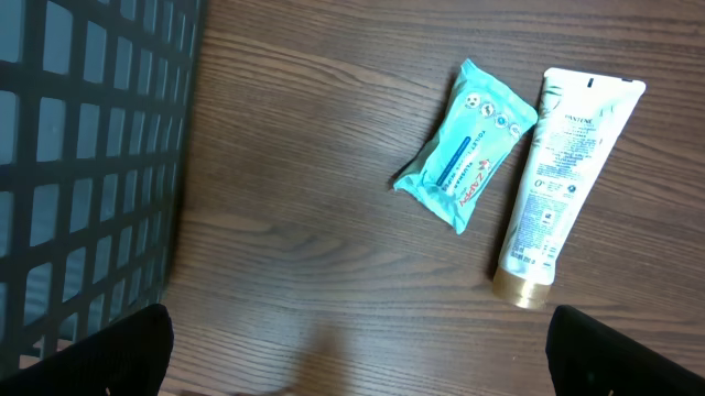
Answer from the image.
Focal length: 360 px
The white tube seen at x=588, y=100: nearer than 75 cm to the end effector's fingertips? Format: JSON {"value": true}
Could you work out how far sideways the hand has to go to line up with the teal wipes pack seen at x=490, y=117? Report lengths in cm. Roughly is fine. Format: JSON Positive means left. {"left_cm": -12}
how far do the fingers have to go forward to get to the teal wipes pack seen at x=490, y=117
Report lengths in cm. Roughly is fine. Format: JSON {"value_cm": 23}
